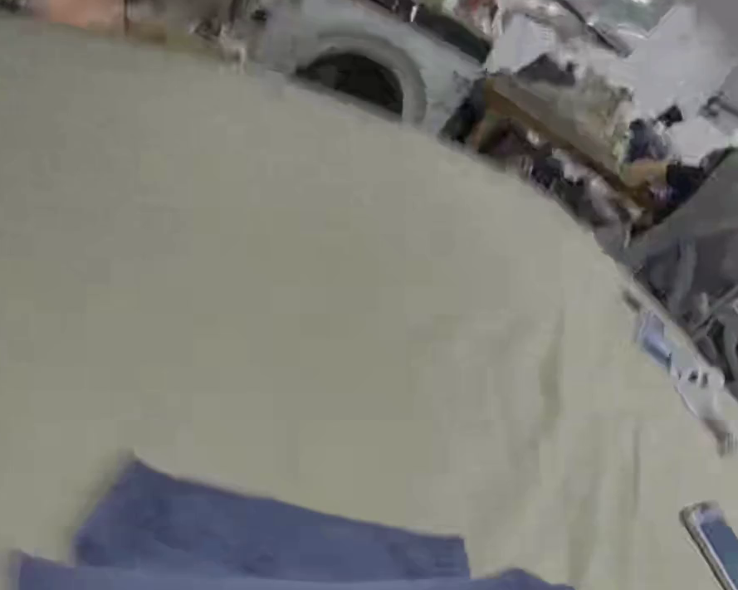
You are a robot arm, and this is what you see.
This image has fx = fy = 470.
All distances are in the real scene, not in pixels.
As the crow flies, the point at column 622, row 490 to the point at column 632, row 158 is 1783mm.
Between the point at column 622, row 490 and the point at column 670, row 229, the one that lies farther from the camera is the point at column 670, row 229.
The direct distance between the point at column 610, row 316 and the point at column 241, row 162 works out to 537mm.
